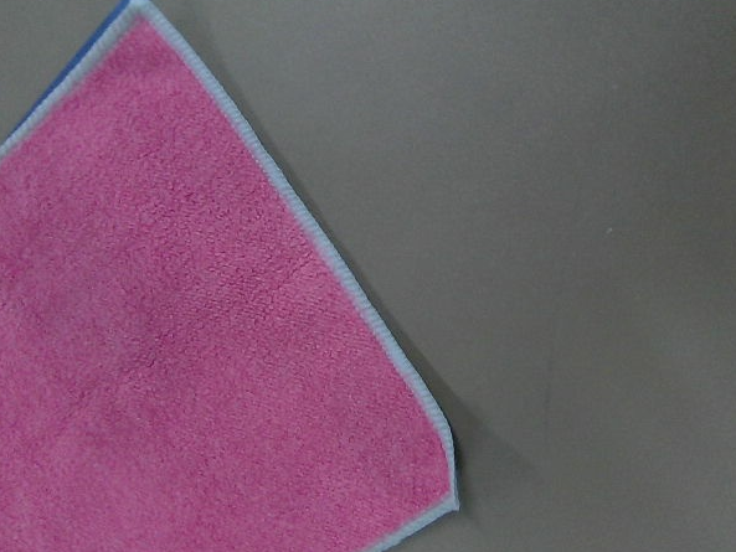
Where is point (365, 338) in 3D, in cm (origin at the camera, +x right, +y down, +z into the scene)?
(-0.1, 2.5, 23.1)

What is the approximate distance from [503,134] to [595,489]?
0.138 meters

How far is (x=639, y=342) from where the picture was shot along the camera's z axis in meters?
0.207

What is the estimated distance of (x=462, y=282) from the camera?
221mm

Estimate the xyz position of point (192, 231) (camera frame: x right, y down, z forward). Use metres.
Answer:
(-0.075, -0.019, 0.246)

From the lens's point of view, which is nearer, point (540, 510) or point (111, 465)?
point (540, 510)

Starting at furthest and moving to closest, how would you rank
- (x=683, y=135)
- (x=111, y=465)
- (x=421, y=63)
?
(x=111, y=465) > (x=421, y=63) > (x=683, y=135)

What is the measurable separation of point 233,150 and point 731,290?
0.643ft

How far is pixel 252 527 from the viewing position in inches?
9.58

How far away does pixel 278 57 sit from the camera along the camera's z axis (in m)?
0.233

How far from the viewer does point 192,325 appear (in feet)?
0.811

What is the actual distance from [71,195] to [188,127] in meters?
0.066

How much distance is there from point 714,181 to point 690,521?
0.403ft

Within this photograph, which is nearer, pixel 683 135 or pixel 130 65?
pixel 683 135

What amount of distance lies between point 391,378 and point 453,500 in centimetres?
5.3

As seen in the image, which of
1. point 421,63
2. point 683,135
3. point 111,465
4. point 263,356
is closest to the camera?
point 683,135

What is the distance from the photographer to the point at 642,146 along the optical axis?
0.202 meters

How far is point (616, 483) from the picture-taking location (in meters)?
0.212

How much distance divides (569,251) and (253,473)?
0.157m

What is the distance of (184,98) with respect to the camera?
0.244 m

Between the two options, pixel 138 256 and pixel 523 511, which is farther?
pixel 138 256

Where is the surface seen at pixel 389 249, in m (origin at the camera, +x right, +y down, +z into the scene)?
(0.008, -0.010, 0.227)

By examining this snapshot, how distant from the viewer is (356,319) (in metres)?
0.232
